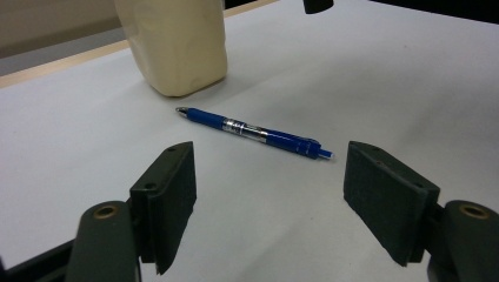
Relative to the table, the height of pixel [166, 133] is 0.0 centimeters.
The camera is 15.2 centimeters above the table.
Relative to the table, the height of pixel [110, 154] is 0.0 centimeters.
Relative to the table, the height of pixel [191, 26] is 7.2 centimeters.
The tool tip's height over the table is 6.8 centimeters.
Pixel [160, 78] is 2.8 centimeters above the table.
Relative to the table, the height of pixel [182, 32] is 7.0 centimeters.
